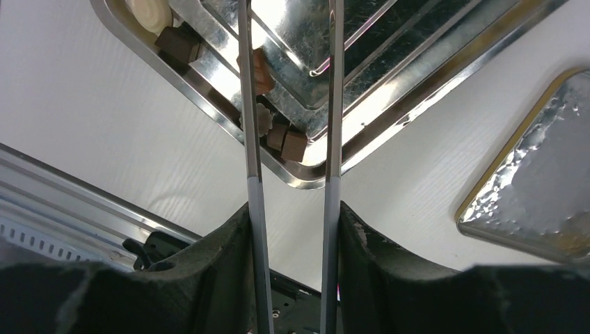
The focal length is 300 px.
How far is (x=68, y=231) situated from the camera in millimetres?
347

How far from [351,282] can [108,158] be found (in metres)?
0.299

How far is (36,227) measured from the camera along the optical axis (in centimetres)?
34.6

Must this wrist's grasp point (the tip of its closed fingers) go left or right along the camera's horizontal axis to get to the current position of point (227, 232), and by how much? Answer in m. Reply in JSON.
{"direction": "left", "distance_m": 0.022}

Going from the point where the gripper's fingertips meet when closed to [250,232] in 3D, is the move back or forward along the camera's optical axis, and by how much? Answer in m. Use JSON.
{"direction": "back", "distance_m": 0.036}

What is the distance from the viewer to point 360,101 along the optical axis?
0.265 metres

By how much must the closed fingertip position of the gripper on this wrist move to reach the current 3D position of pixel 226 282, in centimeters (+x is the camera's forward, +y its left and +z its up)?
(-7.3, 1.7, -1.0)

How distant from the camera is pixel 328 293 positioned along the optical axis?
0.403 ft

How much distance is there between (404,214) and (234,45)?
0.780 feet

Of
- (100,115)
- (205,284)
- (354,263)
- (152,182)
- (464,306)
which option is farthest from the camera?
(152,182)

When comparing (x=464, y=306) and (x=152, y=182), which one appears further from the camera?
(x=152, y=182)

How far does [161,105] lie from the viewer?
273mm

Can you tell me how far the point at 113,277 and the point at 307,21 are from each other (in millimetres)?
238

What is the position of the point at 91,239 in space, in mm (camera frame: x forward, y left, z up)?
(352, 246, -84)

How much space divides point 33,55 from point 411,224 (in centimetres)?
39.2

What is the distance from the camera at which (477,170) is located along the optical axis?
0.295 meters

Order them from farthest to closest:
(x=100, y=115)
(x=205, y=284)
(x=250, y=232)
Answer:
(x=100, y=115), (x=250, y=232), (x=205, y=284)

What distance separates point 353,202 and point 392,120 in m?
0.098

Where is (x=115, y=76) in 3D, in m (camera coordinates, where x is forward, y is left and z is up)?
(0.261, 0.161, 0.080)

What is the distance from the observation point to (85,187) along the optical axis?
320mm

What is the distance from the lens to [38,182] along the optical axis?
1.037 feet

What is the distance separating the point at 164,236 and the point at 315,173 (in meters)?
0.196

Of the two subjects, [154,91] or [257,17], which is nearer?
[257,17]

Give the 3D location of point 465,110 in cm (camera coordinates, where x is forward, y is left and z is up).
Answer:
(26.6, -14.7, 5.1)

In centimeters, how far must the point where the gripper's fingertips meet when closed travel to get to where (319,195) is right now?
16.8

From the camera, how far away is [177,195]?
32.1 cm
